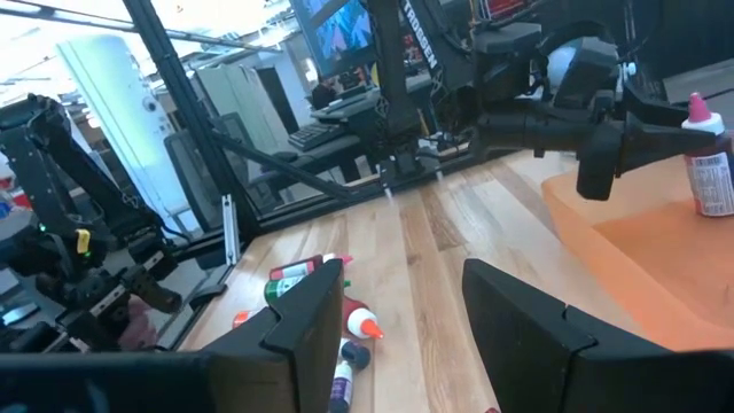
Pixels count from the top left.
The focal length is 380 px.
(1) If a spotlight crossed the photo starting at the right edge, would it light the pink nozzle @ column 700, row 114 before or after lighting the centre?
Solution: before
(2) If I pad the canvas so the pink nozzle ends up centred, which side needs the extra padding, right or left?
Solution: right
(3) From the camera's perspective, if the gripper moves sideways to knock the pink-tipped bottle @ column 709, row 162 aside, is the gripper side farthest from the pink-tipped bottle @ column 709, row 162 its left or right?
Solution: left
